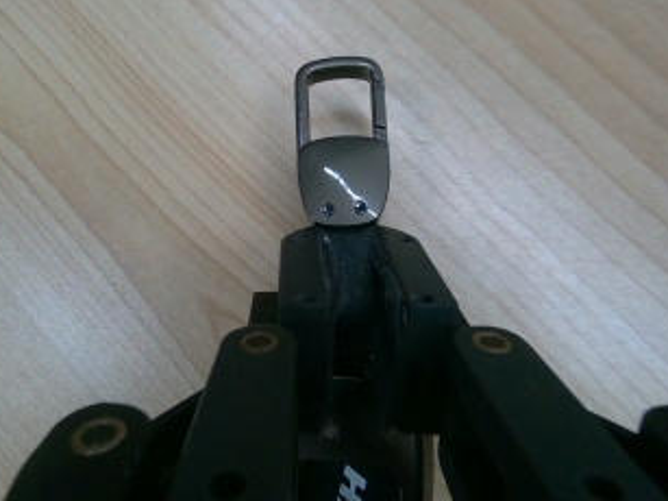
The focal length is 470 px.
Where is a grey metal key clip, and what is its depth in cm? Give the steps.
Position in the image: (342, 162)
Opposite edges: (338, 57), (346, 225)
Apparent size = sqrt((346 - 338)**2 + (225 - 57)**2) = 168 px
Actual size ~ 3.2 cm
Distance from the camera = focal length * actual size / apparent size = 470 * 3.2 / 168 = 9.0 cm
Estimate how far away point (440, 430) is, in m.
0.077
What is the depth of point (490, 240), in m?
0.126
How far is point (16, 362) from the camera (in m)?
0.132
